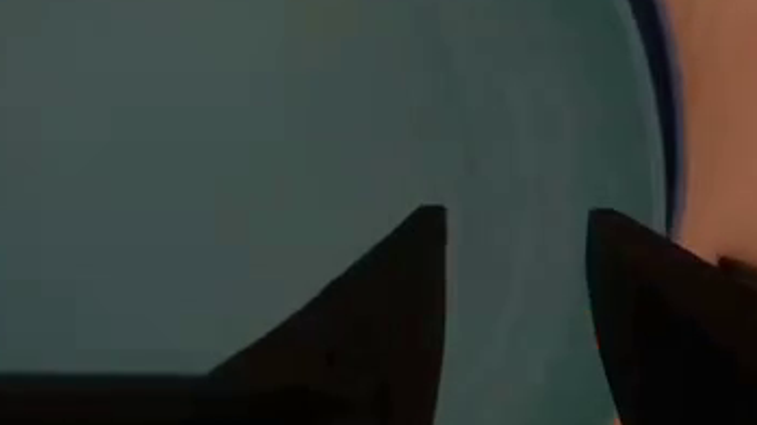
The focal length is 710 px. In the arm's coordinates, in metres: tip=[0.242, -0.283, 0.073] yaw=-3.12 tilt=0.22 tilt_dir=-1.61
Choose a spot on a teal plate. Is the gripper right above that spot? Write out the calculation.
Teal plate: at (155, 50)
Spot straight below the gripper: (499, 157)
Offset right in the image ≈ -0.090 m
Offset up in the image ≈ 0.029 m
Image right, in the arm's axes = (cos(yaw), sin(yaw)) = (cos(-3.12), sin(-3.12)) = (-1.000, -0.022)
Image up, in the arm's axes = (-sin(yaw), cos(yaw)) = (0.022, -1.000)
Move = offset right * image right + offset up * image up = -0.090 * (-1.000, -0.022) + 0.029 * (0.022, -1.000) = (0.091, -0.027) m
Goal = tip + move = (0.242, -0.283) + (0.091, -0.027) = (0.333, -0.310) m
Length of the move = sqrt(0.091^2 + (-0.027)^2) = 0.095 m
Lined up (within 0.02 m)? 0.095 >= 0.02, so no
